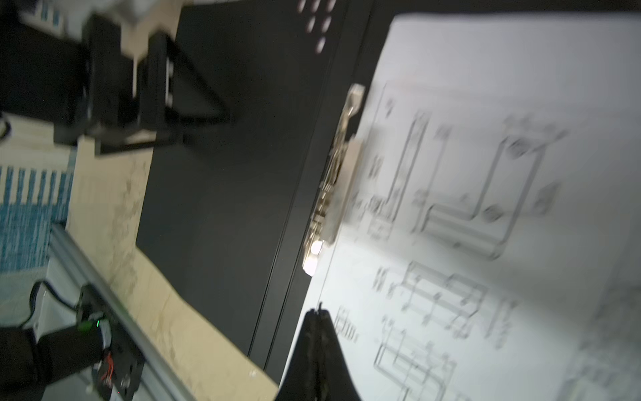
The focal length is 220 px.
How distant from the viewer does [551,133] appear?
0.118m

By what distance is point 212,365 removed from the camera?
0.240 meters

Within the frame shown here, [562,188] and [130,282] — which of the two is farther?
[130,282]

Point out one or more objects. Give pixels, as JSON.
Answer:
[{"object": "metal clip", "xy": [333, 180]}]

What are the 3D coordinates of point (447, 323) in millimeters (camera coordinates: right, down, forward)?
(81, 73, 139)

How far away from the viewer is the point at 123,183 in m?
0.342

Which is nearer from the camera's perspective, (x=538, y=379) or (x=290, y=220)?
(x=538, y=379)

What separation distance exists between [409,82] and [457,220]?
0.294 feet

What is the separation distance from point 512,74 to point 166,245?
356 millimetres

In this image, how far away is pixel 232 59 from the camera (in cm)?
23.0

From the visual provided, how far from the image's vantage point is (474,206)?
0.133 metres

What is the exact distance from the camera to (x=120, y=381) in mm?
313

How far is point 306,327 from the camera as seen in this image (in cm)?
8.2

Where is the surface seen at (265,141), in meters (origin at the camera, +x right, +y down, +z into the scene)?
(-0.047, -0.049, 0.208)

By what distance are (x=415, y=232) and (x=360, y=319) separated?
0.072 meters

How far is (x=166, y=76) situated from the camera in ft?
0.533

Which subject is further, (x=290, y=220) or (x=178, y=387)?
(x=178, y=387)
